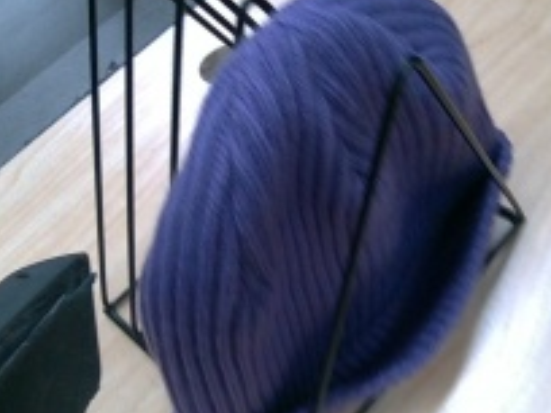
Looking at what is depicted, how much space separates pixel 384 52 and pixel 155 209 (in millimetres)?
242

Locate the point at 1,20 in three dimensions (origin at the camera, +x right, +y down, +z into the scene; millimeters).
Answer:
(-822, -556, 1804)

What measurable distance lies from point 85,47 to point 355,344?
61.34 inches

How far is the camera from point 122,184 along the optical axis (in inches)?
16.22

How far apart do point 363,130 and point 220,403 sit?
0.348 feet

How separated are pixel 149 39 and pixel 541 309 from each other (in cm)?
145.6

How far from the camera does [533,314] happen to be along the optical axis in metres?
0.291

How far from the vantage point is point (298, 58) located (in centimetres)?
16.6

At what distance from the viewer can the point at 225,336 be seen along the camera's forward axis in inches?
7.12

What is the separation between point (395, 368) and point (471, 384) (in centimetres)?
5.6

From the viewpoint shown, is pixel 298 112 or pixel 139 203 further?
pixel 139 203

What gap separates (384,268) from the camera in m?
0.239

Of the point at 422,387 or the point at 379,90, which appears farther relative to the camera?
the point at 422,387

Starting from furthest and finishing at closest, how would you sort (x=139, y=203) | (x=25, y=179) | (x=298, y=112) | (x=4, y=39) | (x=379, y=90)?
(x=4, y=39)
(x=25, y=179)
(x=139, y=203)
(x=379, y=90)
(x=298, y=112)

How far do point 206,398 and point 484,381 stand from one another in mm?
147

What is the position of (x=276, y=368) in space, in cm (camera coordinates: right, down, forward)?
(0.1, 6.0, 21.5)

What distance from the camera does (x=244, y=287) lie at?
17.4 cm

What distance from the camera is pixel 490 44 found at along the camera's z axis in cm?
42.0

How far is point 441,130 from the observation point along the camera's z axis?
0.730 ft

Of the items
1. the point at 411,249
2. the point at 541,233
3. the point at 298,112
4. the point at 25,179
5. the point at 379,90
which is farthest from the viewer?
the point at 25,179

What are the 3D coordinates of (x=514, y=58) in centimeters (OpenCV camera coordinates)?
(16.4, -10.2, 40.7)

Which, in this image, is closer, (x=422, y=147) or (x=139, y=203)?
(x=422, y=147)

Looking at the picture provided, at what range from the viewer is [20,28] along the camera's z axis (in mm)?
1753
